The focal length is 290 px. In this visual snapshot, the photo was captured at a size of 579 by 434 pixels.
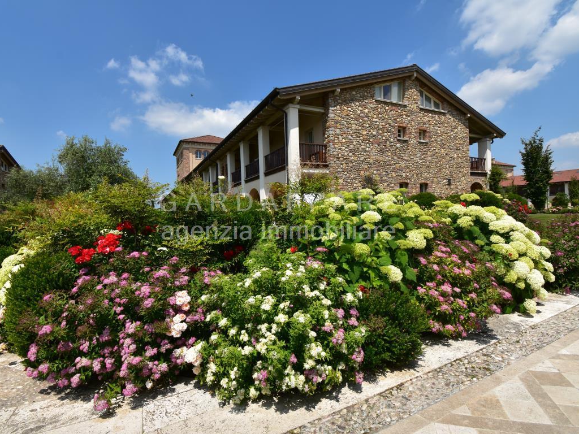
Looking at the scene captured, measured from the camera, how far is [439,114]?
15.4 meters

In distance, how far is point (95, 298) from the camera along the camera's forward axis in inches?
100

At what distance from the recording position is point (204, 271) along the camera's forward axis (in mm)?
3281

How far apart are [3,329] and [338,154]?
1100 centimetres

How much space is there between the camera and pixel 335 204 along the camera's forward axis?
4222 mm

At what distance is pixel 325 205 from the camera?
4.08 meters

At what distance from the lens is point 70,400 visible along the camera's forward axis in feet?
7.87

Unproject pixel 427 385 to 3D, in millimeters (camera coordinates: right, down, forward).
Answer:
(1223, 1493, 2590)

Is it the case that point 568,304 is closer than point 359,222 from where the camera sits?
No

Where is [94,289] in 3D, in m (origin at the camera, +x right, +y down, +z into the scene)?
(-1.94, 0.72, 2.77)

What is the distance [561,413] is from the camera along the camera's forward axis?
222cm

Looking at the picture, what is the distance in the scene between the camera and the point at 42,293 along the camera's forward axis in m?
2.92

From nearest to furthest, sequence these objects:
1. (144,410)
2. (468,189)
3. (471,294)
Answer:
1. (144,410)
2. (471,294)
3. (468,189)

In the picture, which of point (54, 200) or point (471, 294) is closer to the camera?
point (471, 294)

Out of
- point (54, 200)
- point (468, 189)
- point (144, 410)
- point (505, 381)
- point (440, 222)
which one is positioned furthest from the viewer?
point (468, 189)

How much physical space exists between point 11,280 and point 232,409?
2.82 m

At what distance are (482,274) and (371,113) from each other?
1076 cm

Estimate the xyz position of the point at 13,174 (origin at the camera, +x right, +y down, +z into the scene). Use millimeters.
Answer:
(-19709, -3054, 19585)

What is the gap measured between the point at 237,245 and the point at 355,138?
9574mm

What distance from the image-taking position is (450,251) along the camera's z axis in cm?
387

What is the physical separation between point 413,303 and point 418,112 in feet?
45.7

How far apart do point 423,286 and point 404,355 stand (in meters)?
0.96
